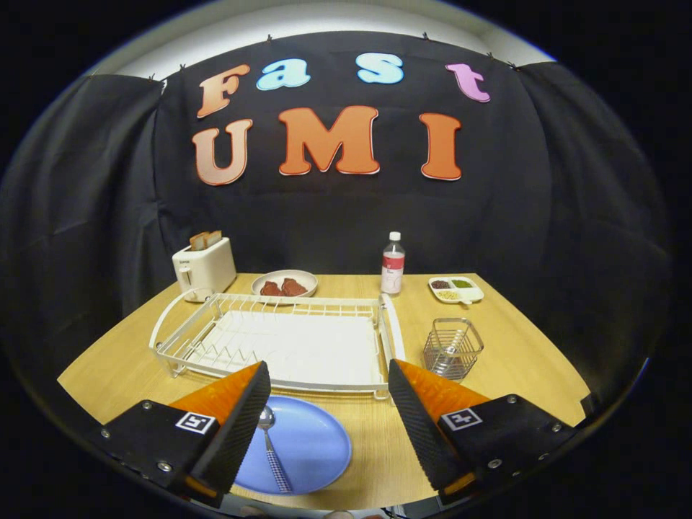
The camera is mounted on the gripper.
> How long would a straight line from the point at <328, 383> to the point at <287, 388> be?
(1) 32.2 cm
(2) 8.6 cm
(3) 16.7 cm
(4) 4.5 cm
(2) 8.6 cm
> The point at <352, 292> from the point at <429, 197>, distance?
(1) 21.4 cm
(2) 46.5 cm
(2) 46.5 cm
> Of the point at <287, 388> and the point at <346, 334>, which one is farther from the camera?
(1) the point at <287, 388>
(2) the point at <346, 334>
(2) the point at <346, 334>
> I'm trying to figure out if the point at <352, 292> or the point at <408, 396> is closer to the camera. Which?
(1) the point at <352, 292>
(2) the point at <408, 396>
(2) the point at <408, 396>
